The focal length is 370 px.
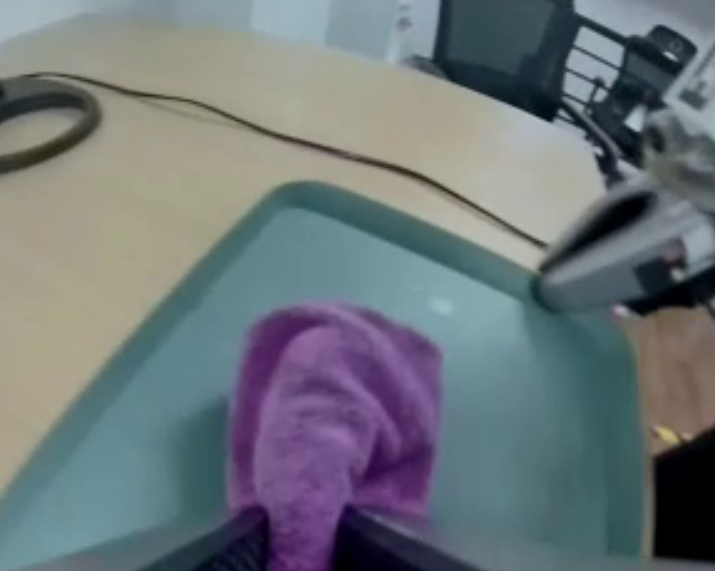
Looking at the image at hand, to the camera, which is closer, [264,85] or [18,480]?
[18,480]

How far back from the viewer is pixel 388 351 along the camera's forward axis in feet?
0.474

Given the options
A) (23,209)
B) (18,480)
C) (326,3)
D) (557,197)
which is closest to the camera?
(18,480)

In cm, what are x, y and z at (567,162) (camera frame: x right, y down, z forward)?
(24.8, -14.5, 42.4)

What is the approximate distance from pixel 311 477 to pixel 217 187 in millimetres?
202

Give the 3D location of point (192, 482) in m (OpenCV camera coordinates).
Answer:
(-0.059, 0.073, 0.116)

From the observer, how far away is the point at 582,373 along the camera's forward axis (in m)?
0.205

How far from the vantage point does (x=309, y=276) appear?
0.200 meters

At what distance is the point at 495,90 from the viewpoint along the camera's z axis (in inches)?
43.10

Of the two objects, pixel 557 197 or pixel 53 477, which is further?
pixel 557 197

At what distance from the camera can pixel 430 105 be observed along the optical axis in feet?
1.410

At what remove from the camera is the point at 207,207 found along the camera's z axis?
0.728ft

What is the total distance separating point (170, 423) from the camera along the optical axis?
0.128m

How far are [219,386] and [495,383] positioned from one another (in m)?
0.133

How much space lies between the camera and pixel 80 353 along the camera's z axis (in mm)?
136

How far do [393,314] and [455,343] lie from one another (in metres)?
0.036

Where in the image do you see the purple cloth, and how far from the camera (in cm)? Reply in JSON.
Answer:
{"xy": [343, 400], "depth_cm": 11.9}

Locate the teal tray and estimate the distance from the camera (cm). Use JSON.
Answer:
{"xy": [532, 438], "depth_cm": 16.9}

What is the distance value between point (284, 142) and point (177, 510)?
274 mm
